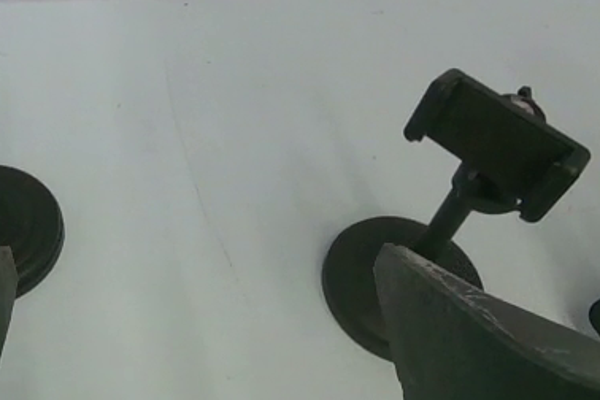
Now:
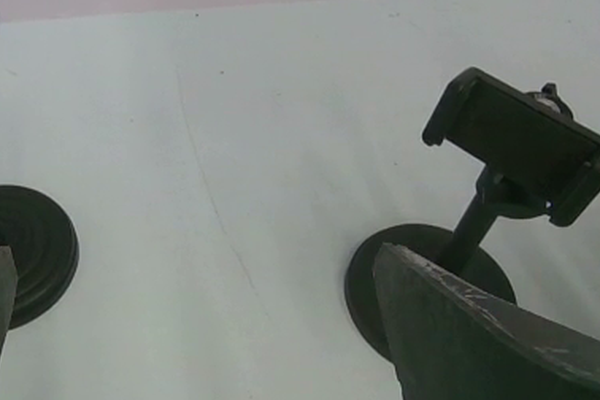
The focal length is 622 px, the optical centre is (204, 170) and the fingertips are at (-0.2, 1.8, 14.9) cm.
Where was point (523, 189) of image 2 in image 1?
[496, 186]
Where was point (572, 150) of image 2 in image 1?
[543, 150]
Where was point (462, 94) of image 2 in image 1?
[444, 94]
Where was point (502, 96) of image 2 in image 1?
[481, 97]
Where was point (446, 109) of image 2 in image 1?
[427, 107]
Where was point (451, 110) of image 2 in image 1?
[432, 108]
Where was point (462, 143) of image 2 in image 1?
[441, 140]
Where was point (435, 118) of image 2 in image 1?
[417, 115]
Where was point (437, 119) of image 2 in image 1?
[418, 117]
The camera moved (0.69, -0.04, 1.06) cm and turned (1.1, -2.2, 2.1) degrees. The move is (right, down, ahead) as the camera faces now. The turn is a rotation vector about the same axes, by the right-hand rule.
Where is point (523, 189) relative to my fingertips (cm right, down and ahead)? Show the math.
Match in image 1: (496, 186)
Lens distortion: small
Without the rotation = (496, 186) rotated by (-1.1, 2.2, -2.1) degrees = (526, 187)
Parallax in x = 526 − 523 = 3 px, too small to triangulate
Estimated depth ≈ 28.2 cm
Right of the camera = (x − centre x) × depth ÷ focal length = (523 − 204) × 28.2 ÷ 622 = 14.5 cm
Down from the camera = (y − centre y) × depth ÷ focal length = (189 − 170) × 28.2 ÷ 622 = 0.9 cm
Offset = (right, down, depth) − fingertips = (14.5, 0.9, 28.2) − (-0.2, 1.8, 14.9) = (14.7, -0.9, 13.3) cm
Between the fingers? no
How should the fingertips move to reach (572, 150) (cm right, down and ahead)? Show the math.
Match in image 1: (543, 150)
Lens distortion: small
Without the rotation = (543, 150) rotated by (-1.1, 2.2, -2.1) degrees = (574, 149)
Parallax in x = 574 − 572 = 2 px, too small to triangulate
Estimated depth ≈ 25.8 cm
Right of the camera = (x − centre x) × depth ÷ focal length = (572 − 204) × 25.8 ÷ 622 = 15.3 cm
Down from the camera = (y − centre y) × depth ÷ focal length = (150 − 170) × 25.8 ÷ 622 = -0.8 cm
Offset = (right, down, depth) − fingertips = (15.3, -0.8, 25.8) − (-0.2, 1.8, 14.9) = (15.5, -2.6, 10.9) cm
Between the fingers? no
